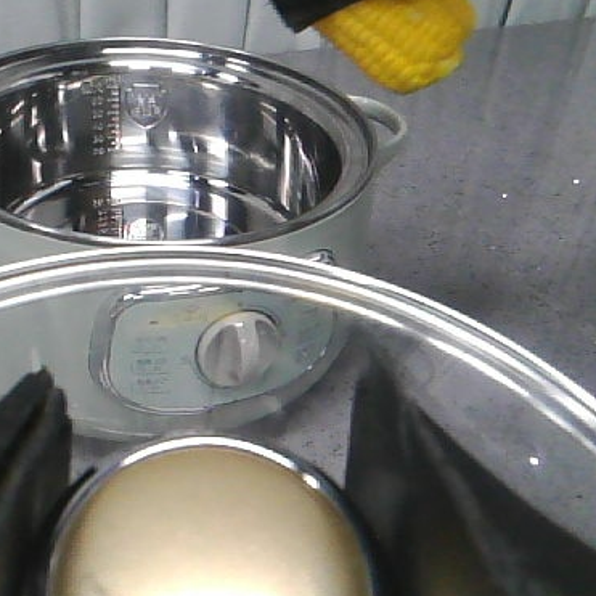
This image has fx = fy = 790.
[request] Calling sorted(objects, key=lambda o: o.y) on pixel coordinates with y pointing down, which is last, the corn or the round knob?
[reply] the round knob
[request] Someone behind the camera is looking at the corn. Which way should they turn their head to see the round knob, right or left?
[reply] left
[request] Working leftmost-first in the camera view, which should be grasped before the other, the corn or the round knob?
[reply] the round knob
